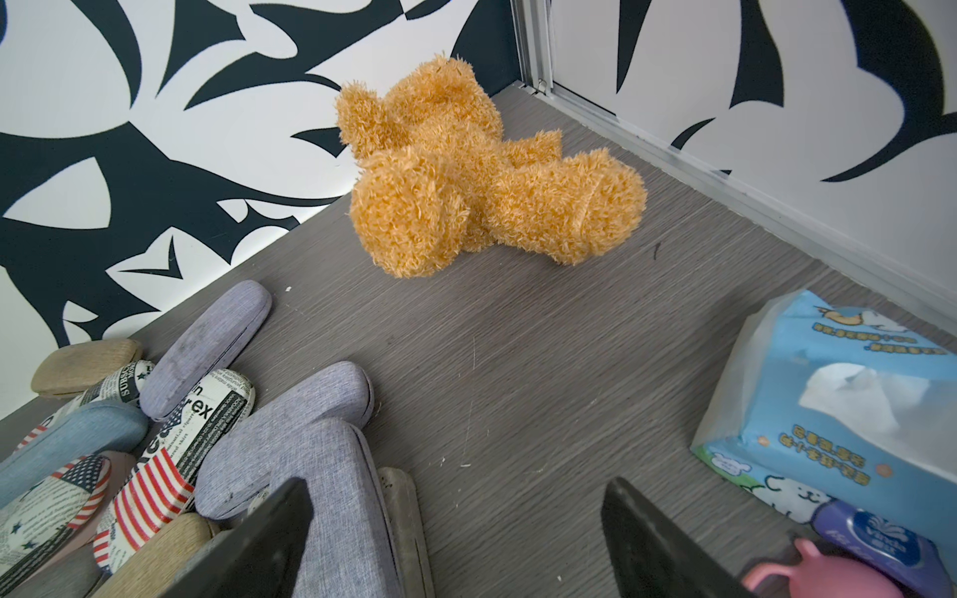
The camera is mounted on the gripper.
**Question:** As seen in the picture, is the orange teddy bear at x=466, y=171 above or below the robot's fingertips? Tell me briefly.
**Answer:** The orange teddy bear at x=466, y=171 appears above the robot's fingertips in the picture.

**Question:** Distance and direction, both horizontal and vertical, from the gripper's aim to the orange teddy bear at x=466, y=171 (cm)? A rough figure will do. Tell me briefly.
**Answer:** Slide 0 cm to the right and 5 cm up.

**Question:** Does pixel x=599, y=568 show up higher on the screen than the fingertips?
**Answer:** No.

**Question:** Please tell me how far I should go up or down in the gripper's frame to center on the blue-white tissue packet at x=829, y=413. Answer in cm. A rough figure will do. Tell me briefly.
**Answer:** Move 2 cm down.

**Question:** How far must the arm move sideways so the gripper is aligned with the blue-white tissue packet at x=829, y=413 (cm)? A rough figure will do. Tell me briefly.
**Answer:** Best guess: 17 cm to the right.

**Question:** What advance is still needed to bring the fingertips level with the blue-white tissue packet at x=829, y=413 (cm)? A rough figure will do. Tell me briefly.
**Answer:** Looks like 5 cm.

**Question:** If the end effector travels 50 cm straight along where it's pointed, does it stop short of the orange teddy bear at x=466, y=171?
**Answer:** no

